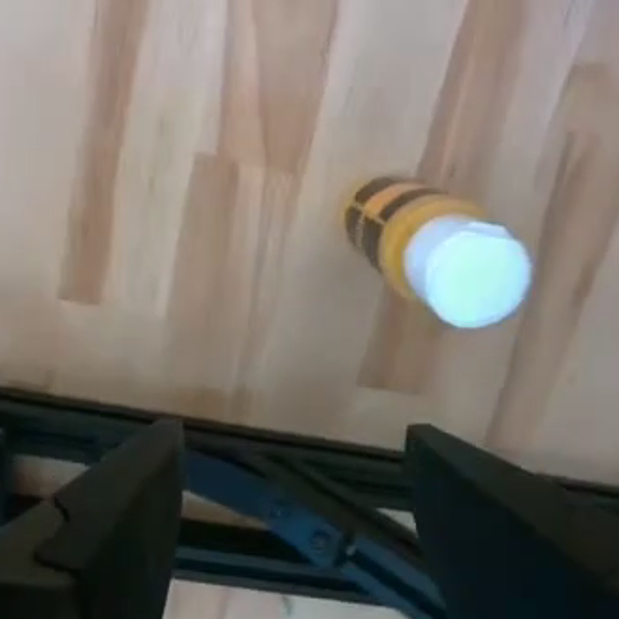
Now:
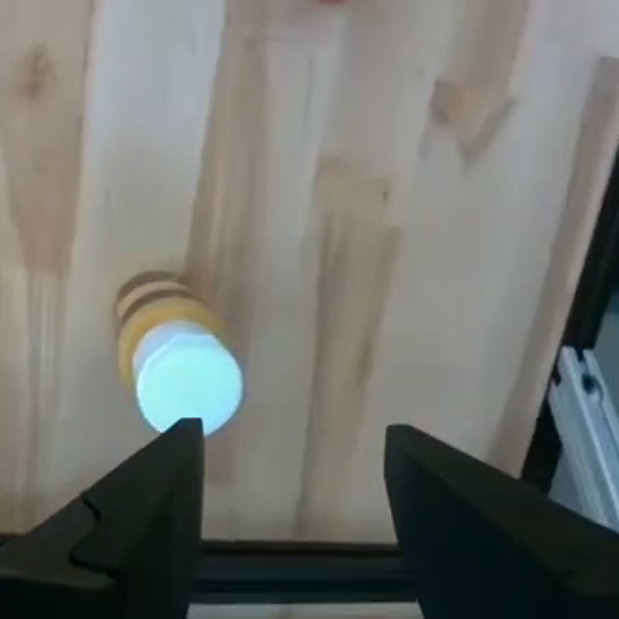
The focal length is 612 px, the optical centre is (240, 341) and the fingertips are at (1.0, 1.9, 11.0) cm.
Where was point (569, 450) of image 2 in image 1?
out of view
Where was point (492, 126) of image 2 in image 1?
out of view
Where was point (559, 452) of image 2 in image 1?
out of view
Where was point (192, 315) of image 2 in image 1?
[469, 212]
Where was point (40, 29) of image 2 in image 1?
out of view
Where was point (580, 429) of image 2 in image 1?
out of view
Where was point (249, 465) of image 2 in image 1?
[448, 379]
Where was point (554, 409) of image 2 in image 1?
out of view
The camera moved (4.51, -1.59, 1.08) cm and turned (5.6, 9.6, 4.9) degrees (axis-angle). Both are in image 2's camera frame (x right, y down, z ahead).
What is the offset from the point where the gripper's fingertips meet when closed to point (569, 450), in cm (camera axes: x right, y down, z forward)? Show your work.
Match in image 1: out of view, so can't triangulate
Estimated depth ≈ 28.4 cm
Right of the camera = (x − centre x) × depth ÷ focal length = (569 − 240) × 28.4 ÷ 612 = 15.3 cm
Down from the camera = (y − centre y) × depth ÷ focal length = (450 − 341) × 28.4 ÷ 612 = 5.1 cm
From the fingertips = (right, down, depth) − fingertips = (15.3, 5.1, 28.4) − (1.0, 1.9, 11.0) = (14.3, 3.2, 17.4) cm
If I closed now, would that point be between the fingertips? no
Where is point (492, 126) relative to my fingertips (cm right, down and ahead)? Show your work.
Match in image 1: out of view, so can't triangulate
Estimated depth ≈ 25.7 cm
Right of the camera = (x − centre x) × depth ÷ focal length = (492 − 240) × 25.7 ÷ 612 = 10.6 cm
Down from the camera = (y − centre y) × depth ÷ focal length = (126 − 341) × 25.7 ÷ 612 = -9.0 cm
From the fingertips = (right, down, depth) − fingertips = (10.6, -9.0, 25.7) − (1.0, 1.9, 11.0) = (9.6, -10.9, 14.7) cm
If I closed now, would that point be between the fingertips? no
